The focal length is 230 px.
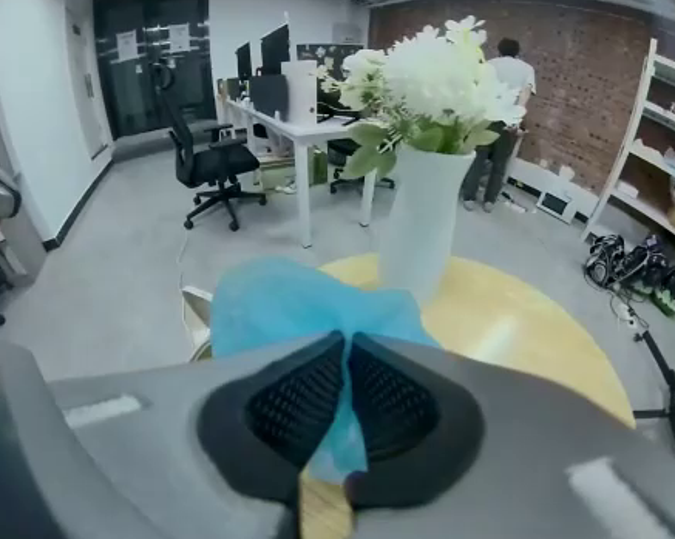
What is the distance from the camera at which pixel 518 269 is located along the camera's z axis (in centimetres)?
140.7

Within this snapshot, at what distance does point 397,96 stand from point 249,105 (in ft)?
6.293

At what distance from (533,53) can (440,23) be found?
1.543m

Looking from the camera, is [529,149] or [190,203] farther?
[529,149]

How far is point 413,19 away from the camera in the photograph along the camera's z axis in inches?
90.86

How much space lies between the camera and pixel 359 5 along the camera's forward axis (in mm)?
2615

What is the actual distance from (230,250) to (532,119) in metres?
3.534

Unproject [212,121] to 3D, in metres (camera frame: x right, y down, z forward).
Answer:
(-2.211, -2.435, 3.177)

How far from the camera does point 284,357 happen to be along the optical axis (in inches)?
3.38

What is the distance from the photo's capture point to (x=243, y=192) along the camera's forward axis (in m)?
1.744

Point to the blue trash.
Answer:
(284,309)

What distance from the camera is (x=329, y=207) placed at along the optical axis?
6.104 ft

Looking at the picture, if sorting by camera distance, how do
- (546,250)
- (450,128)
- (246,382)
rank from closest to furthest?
1. (246,382)
2. (450,128)
3. (546,250)

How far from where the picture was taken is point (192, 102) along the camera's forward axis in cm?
286.4

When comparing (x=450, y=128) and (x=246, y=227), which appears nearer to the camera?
(x=450, y=128)

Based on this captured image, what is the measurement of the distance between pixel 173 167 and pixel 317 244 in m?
2.376

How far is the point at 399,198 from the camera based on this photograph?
9.51 inches

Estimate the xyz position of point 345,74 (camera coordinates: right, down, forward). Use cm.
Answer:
(3.2, -93.9, 87.7)
